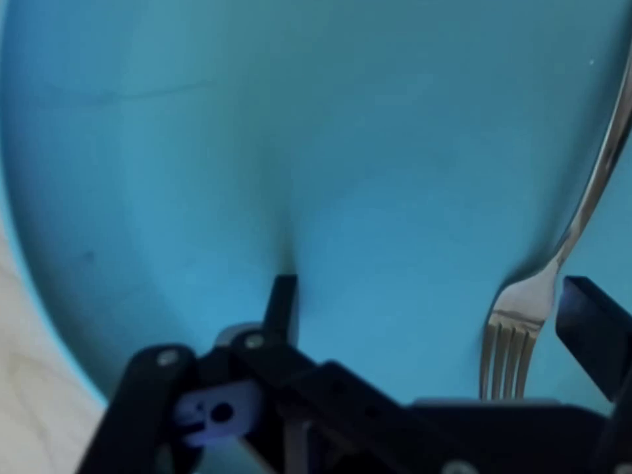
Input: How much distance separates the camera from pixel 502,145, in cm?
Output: About 17cm
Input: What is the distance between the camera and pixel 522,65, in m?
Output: About 0.16m
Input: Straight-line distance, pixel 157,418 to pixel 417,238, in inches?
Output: About 4in
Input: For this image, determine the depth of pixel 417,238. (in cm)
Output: About 17cm
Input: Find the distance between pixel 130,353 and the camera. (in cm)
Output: About 15cm
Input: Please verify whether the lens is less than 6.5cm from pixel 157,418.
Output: No
